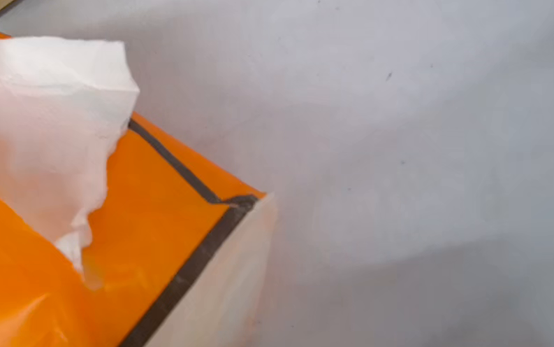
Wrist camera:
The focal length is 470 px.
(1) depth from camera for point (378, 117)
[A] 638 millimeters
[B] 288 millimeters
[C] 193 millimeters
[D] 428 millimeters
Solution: [C] 193 millimeters
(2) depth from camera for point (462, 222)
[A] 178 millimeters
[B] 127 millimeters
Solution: [A] 178 millimeters
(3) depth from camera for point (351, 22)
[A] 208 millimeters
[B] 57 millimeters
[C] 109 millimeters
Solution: [A] 208 millimeters
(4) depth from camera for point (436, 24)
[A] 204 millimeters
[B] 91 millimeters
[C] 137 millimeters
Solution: [A] 204 millimeters
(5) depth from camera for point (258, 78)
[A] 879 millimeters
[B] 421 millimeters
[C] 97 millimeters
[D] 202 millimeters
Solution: [D] 202 millimeters
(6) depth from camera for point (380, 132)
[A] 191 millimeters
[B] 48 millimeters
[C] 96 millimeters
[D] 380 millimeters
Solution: [A] 191 millimeters
